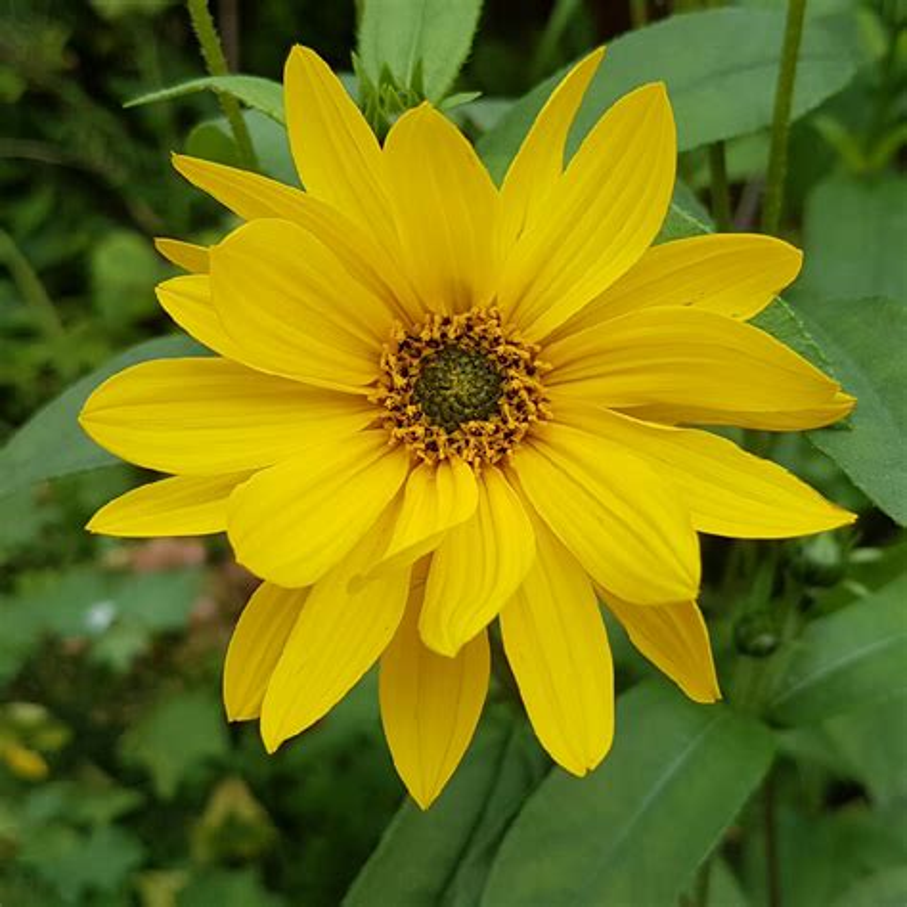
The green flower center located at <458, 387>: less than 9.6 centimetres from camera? no
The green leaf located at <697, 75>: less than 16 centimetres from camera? no
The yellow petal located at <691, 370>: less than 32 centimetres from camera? yes
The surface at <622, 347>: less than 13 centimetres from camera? no
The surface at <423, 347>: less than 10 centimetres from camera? no
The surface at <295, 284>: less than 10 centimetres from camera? no
